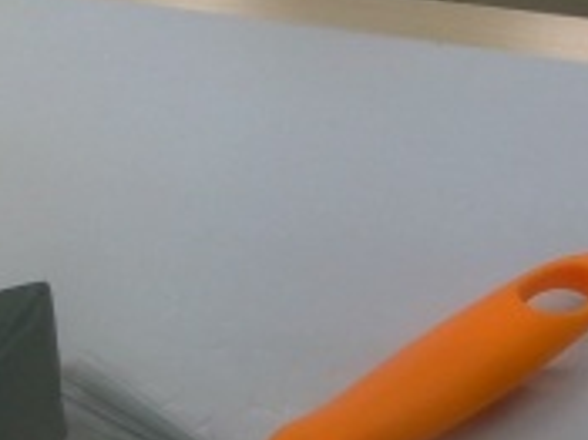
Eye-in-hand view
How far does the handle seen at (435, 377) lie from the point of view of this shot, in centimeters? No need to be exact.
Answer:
17 cm.
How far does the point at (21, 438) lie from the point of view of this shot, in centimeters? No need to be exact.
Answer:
8 cm.
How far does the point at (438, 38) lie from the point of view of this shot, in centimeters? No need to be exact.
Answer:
40 cm.
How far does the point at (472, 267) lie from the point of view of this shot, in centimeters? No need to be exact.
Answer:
22 cm.
